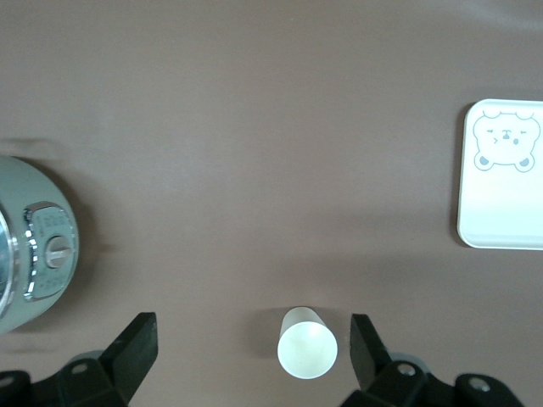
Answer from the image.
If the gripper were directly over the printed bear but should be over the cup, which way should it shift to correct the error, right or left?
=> Left
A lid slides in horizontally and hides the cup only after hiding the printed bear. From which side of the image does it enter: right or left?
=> Right
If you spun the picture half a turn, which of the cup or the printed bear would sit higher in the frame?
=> The cup
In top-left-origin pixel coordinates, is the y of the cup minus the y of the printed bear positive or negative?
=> Positive
